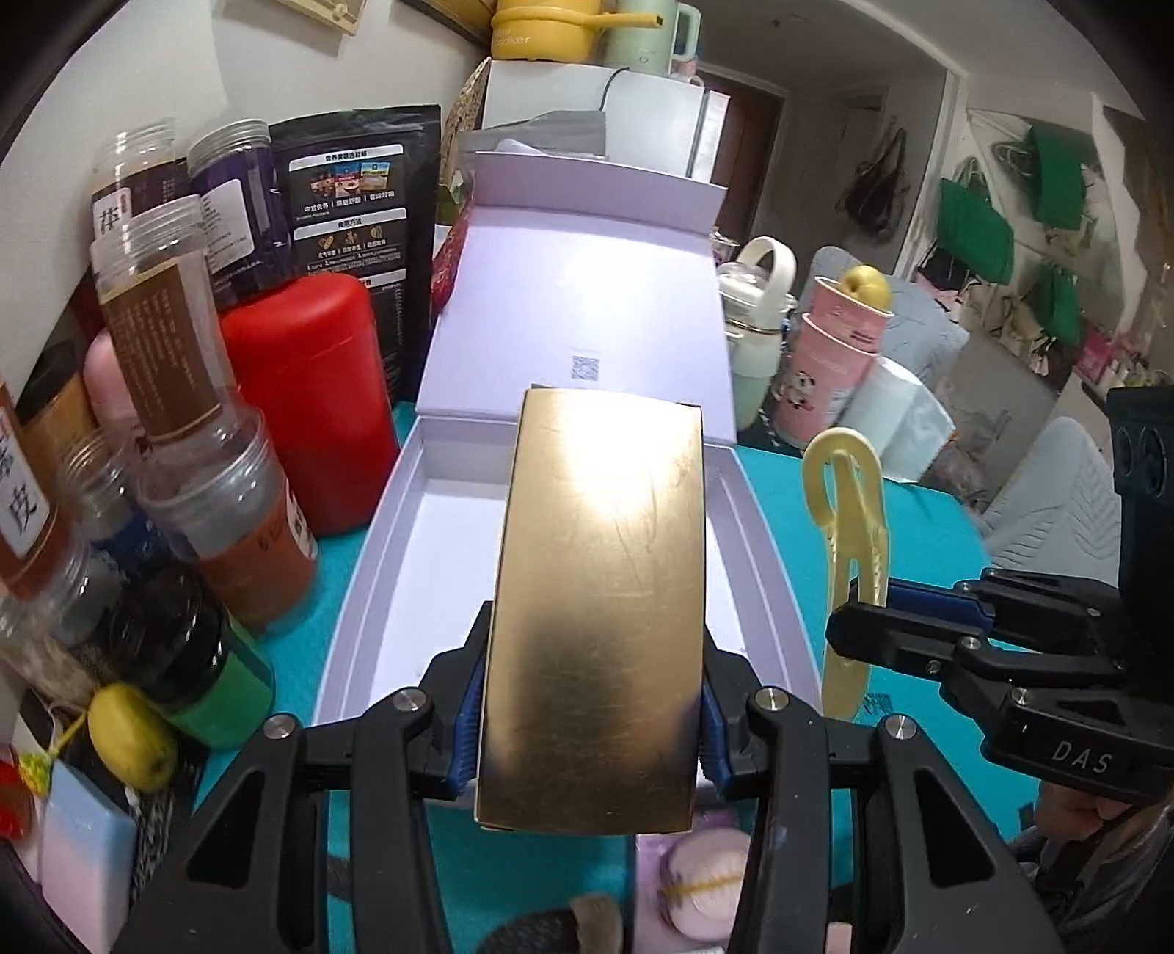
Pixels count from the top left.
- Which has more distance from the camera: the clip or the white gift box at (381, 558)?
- The white gift box.
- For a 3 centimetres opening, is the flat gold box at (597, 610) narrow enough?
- no
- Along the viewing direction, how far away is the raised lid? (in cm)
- Its depth is about 32.3 centimetres.
